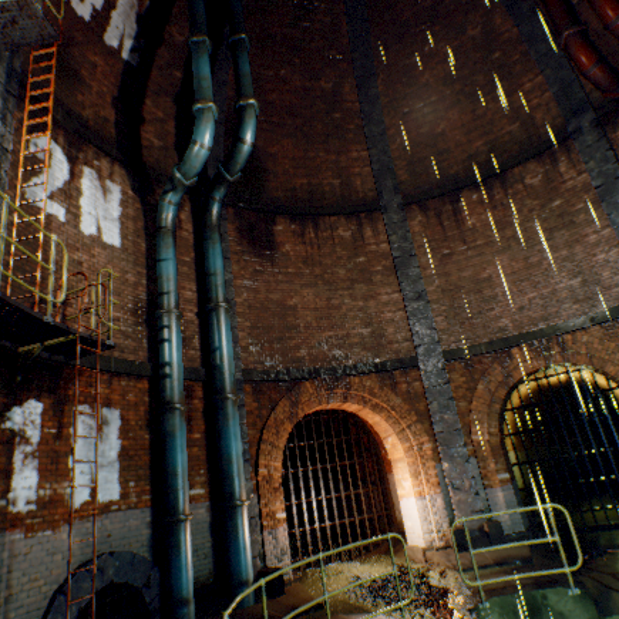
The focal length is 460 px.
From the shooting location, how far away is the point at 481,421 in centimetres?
1142

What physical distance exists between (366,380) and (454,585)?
4.90 metres

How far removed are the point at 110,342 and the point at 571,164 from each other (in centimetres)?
1191

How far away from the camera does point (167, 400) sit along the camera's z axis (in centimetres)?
893

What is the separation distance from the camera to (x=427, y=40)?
45.8ft

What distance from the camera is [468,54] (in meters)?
13.6

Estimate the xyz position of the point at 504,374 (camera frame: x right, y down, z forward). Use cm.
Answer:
(502, 168, 1159)

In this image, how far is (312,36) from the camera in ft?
46.3

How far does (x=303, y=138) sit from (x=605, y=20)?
818 centimetres

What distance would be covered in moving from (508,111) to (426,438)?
9689 millimetres

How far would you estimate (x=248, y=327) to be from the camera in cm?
1154

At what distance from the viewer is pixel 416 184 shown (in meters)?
14.1

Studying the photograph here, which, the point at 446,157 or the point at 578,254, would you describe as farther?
the point at 446,157

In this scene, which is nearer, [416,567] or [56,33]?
[56,33]

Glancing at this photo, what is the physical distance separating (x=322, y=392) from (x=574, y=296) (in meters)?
6.80

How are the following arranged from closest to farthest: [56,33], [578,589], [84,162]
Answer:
[578,589]
[56,33]
[84,162]

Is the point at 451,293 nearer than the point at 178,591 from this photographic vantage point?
No

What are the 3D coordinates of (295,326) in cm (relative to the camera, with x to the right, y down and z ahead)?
(-36, 45, 1218)

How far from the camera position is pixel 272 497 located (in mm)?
10107

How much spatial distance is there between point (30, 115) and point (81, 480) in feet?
21.6

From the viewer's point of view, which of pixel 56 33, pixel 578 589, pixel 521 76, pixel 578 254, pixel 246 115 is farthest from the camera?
pixel 521 76

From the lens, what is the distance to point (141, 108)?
37.8ft

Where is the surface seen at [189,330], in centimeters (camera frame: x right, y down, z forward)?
(-273, 49, 1053)
